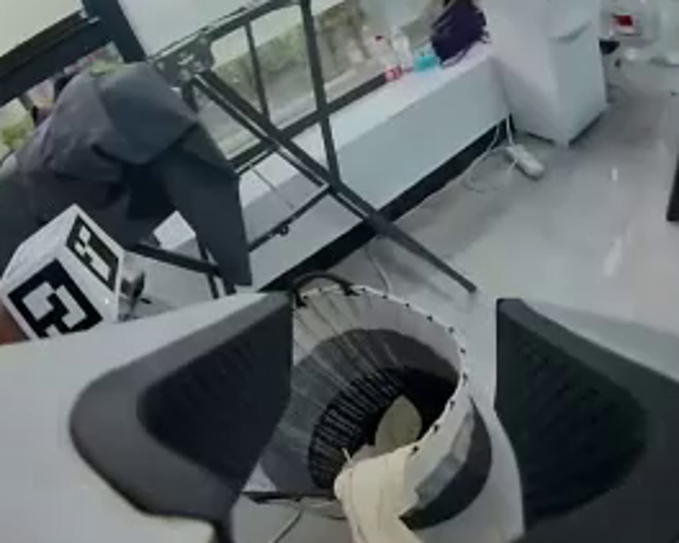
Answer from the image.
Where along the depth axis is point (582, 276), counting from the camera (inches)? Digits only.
37.4

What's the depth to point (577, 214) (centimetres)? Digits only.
106.8

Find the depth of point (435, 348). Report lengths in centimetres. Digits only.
72.6

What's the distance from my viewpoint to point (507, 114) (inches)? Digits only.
54.8

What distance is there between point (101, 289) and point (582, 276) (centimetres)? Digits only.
104.9

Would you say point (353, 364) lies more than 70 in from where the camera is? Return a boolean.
false

